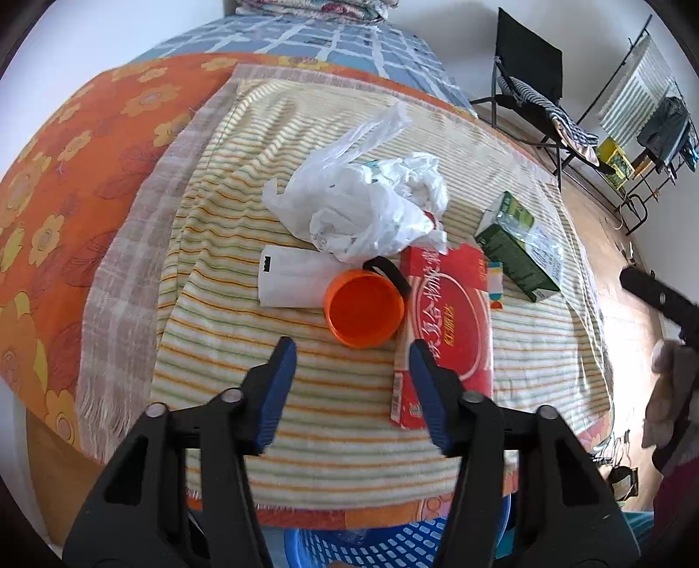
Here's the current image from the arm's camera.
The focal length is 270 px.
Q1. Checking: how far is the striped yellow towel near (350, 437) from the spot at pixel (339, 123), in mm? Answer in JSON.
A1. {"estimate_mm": 308}

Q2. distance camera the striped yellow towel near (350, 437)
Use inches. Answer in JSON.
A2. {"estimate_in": 5.9}

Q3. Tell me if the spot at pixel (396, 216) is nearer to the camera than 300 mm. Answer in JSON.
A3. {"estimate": true}

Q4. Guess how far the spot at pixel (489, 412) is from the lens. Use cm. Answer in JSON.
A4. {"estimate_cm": 6.5}

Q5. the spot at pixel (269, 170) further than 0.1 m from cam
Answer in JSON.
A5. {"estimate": true}

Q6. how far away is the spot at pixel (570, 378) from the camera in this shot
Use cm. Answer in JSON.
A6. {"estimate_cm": 22.0}

